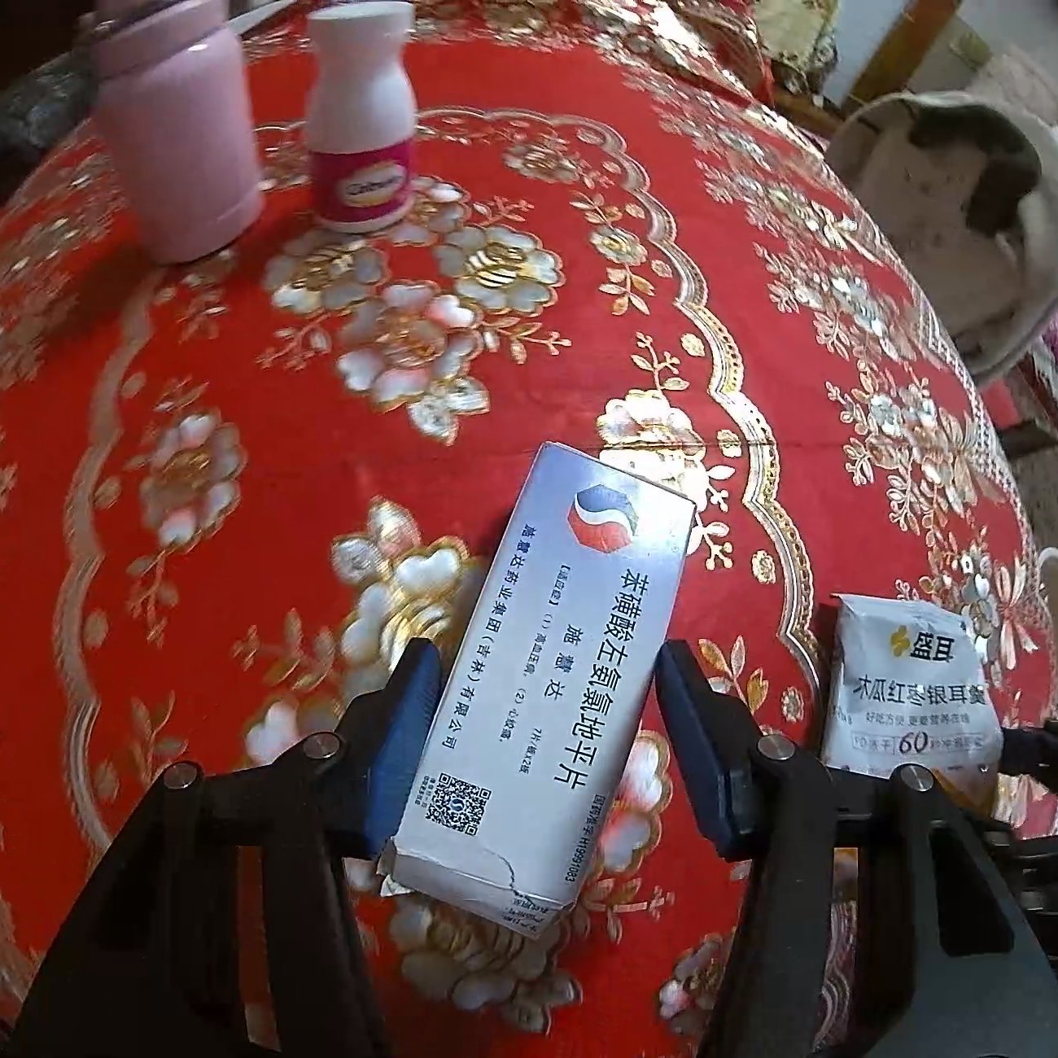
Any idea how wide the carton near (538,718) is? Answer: about 4.4 cm
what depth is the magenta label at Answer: about 16.3 cm
